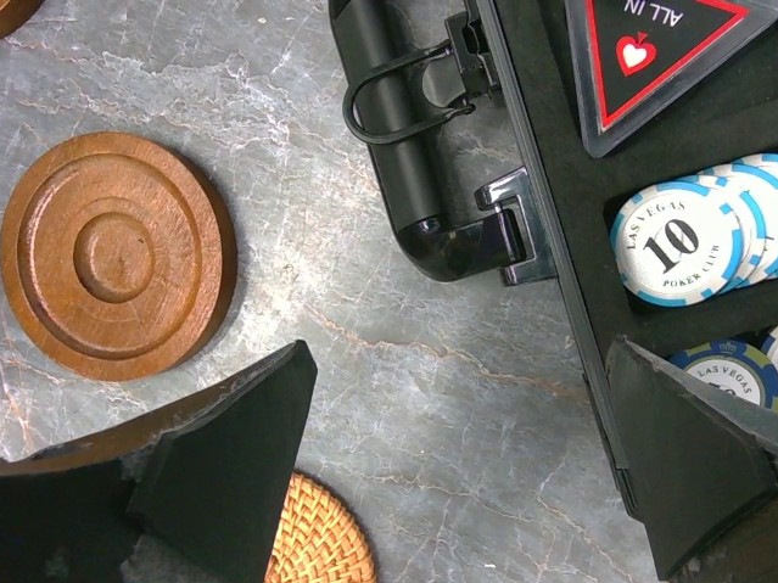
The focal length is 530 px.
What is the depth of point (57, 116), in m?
0.241
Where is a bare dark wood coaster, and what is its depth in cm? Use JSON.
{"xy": [117, 231], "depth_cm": 23.4}
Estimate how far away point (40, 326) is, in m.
0.236
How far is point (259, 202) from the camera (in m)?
0.231
